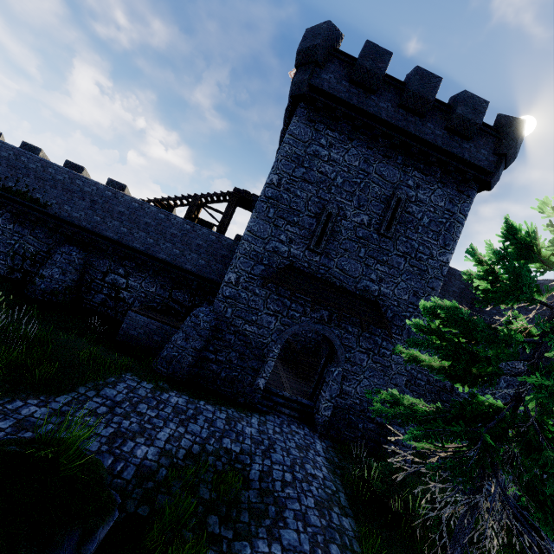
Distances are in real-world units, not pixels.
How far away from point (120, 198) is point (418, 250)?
621 inches

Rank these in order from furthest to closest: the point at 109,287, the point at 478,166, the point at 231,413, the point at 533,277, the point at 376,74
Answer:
the point at 109,287 > the point at 478,166 > the point at 376,74 > the point at 231,413 > the point at 533,277

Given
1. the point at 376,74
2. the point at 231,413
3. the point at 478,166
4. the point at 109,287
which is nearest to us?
the point at 231,413

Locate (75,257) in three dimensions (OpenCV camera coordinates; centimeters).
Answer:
(-1068, -103, 1470)

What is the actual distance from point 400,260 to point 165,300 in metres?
12.7

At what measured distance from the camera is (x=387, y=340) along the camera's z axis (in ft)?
43.3

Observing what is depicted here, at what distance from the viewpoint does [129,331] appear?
1322 centimetres

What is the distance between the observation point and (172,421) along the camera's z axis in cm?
840

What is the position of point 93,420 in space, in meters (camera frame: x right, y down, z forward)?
(-4.67, 3.65, 7.07)

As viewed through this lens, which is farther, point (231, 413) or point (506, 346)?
point (231, 413)

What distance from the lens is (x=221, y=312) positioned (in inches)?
491

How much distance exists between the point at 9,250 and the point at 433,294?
22252mm

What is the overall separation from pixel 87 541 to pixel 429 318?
6.63 metres

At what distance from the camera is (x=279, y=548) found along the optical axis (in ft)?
18.6

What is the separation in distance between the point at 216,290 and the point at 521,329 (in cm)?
1332

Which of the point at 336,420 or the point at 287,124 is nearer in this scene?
the point at 336,420

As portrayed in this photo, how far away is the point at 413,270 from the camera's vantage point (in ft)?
43.9

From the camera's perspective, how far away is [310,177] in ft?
42.6

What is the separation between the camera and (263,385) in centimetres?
1239

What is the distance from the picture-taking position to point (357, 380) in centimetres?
1302

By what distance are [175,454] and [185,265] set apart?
32.8ft

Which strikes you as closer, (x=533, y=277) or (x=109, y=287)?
(x=533, y=277)

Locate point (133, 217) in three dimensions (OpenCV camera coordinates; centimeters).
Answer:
(-784, -325, 1516)
